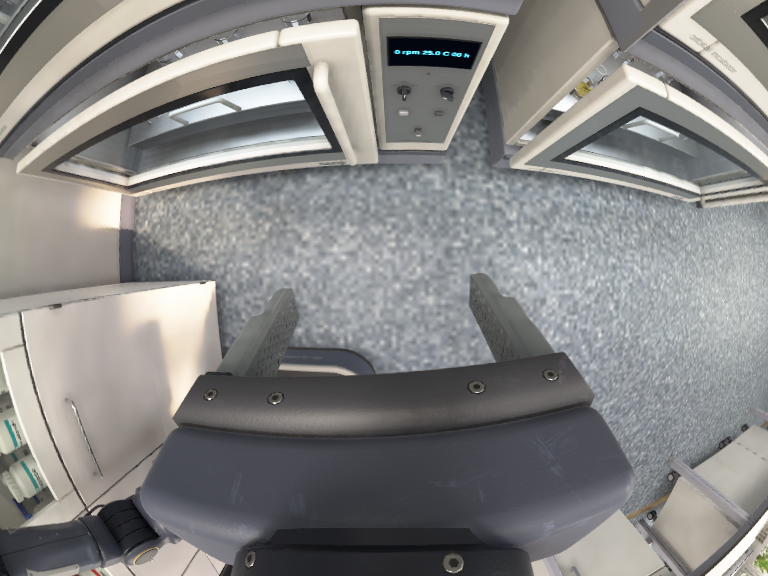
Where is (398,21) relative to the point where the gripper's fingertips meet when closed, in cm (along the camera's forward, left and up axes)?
(13.6, -2.1, 37.4)

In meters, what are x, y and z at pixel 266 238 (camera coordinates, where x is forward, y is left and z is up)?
(1.064, 0.444, 0.187)

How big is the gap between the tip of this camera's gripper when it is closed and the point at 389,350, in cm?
95.3

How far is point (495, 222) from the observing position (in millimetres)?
1035

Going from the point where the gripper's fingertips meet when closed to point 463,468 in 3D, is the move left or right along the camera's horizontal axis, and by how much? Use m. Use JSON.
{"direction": "right", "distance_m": 0.016}

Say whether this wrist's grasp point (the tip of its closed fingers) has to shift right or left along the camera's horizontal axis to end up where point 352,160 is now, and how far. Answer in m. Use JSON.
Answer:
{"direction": "left", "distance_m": 0.077}

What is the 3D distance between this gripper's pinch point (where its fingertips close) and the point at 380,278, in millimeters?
903

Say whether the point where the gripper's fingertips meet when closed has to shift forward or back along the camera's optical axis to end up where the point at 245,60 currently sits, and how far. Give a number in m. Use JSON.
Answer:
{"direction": "forward", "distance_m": 0.144}

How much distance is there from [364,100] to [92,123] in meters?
0.55

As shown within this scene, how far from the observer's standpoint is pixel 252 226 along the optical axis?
106.1 centimetres

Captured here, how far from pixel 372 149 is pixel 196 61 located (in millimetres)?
509

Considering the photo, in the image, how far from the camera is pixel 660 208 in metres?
0.99

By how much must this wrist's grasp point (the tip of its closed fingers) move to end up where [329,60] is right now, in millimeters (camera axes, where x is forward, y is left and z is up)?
(179, 78, 334)

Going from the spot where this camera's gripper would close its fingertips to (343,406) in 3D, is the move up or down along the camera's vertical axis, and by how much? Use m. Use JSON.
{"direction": "down", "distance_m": 0.023}

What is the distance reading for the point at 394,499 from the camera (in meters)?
0.04

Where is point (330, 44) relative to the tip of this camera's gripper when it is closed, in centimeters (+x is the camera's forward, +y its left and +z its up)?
(14.1, 7.0, 33.1)

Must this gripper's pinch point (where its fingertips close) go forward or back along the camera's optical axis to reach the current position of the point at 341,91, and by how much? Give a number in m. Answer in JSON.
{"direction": "forward", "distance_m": 0.273}

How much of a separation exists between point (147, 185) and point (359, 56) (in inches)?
35.76

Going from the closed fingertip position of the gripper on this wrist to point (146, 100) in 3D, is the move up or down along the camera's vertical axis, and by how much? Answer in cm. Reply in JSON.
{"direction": "up", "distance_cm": 32.8}

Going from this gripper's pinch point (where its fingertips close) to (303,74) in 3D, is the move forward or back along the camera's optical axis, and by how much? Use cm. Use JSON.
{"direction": "forward", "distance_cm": 20.5}
